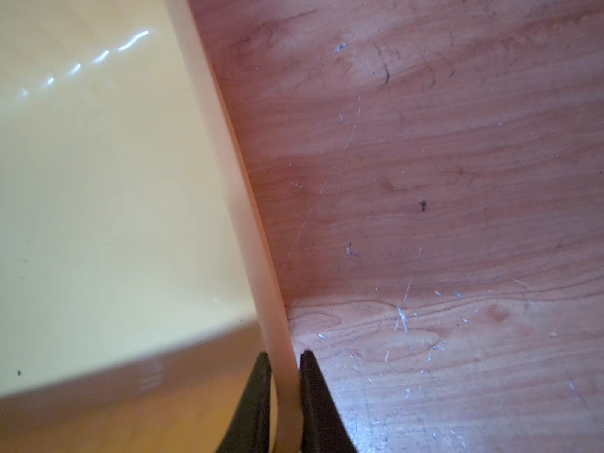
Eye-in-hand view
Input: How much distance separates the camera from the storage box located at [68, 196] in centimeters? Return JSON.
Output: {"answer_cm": 15}
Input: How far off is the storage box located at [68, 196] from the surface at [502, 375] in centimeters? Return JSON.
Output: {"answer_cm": 26}
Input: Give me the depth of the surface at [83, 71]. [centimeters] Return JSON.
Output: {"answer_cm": 15}
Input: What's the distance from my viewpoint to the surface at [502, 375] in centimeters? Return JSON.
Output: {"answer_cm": 14}
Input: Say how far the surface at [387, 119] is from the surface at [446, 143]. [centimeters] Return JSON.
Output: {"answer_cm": 3}
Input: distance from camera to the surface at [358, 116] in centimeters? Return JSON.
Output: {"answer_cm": 15}
